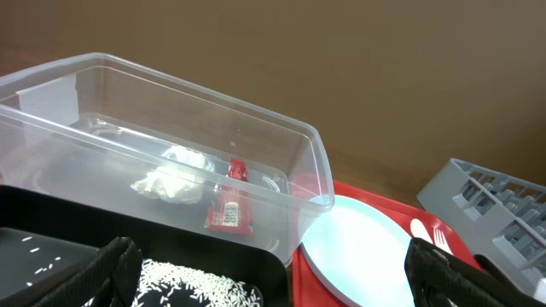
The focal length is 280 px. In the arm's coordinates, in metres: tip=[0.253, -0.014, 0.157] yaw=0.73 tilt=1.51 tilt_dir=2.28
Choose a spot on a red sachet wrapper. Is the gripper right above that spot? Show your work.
Red sachet wrapper: pixel (228, 217)
Spot straight below the gripper: below the picture
Gap right in the picture ≈ -0.004 m
Gap up in the picture ≈ 0.129 m
Picture right, in the arm's axes = (cos(yaw), sin(yaw)) = (cos(0.73), sin(0.73)) = (0.745, 0.667)
Picture up, in the arm's axes = (-sin(yaw), cos(yaw)) = (-0.667, 0.745)
Move = gap right × picture right + gap up × picture up = -0.004 × (0.745, 0.667) + 0.129 × (-0.667, 0.745) = (-0.089, 0.093) m
Target = tip + move = (0.253, -0.014) + (-0.089, 0.093) = (0.164, 0.079) m
Length of the move = √((-0.089)² + 0.093²) = 0.129 m
Lined up (within 0.02 m)? 0.129 ≥ 0.02, so no
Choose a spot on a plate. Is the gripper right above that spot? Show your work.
Plate: pixel (355, 244)
Spot straight below the gripper: below the picture
Gap right in the picture ≈ 0.175 m
Gap up in the picture ≈ 0.195 m
Picture right, in the arm's axes = (cos(yaw), sin(yaw)) = (cos(0.73), sin(0.73)) = (0.745, 0.667)
Picture up, in the arm's axes = (-sin(yaw), cos(yaw)) = (-0.667, 0.745)
Move = gap right × picture right + gap up × picture up = 0.175 × (0.745, 0.667) + 0.195 × (-0.667, 0.745) = (0.000, 0.262) m
Target = tip + move = (0.253, -0.014) + (0.000, 0.262) = (0.253, 0.248) m
Length of the move = √(0.000² + 0.262²) = 0.262 m
Lined up (within 0.02 m)? 0.262 ≥ 0.02, so no
